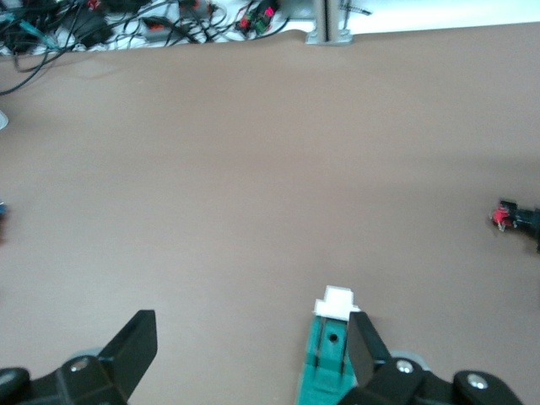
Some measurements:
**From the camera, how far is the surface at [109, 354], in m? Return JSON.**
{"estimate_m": 0.115}

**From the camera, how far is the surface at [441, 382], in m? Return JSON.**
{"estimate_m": 0.104}

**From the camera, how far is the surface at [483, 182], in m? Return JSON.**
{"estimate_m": 0.390}

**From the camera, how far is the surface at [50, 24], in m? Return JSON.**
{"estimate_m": 0.796}

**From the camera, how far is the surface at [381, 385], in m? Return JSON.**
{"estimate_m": 0.094}

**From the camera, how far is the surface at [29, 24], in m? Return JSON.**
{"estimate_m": 0.789}

